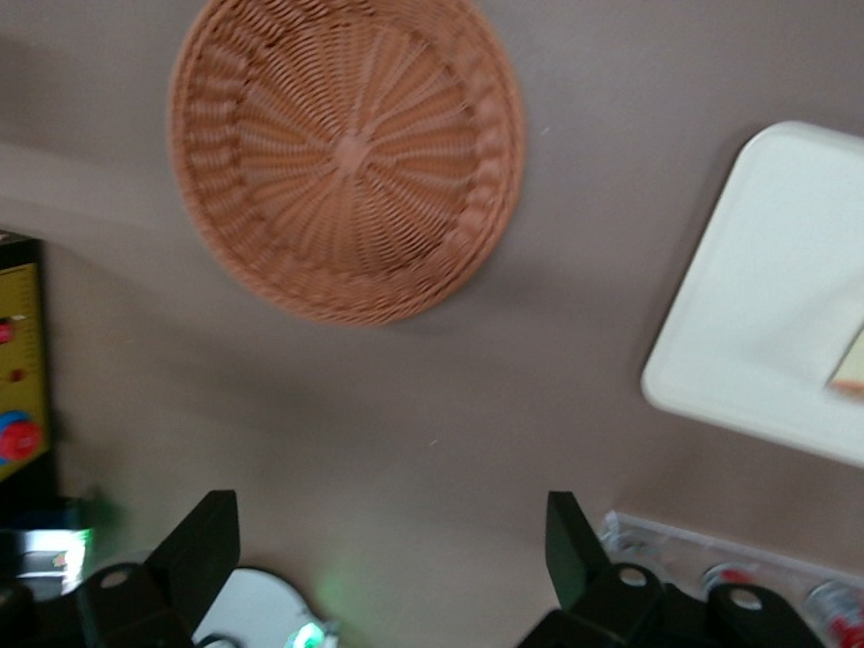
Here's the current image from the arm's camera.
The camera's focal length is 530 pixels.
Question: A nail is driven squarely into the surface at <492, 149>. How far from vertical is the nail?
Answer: 57°

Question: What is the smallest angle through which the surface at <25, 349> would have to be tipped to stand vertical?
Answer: 3°

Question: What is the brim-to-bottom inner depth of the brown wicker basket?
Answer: 47 millimeters

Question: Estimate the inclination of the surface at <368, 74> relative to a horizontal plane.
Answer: 2°

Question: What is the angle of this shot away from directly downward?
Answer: 20°

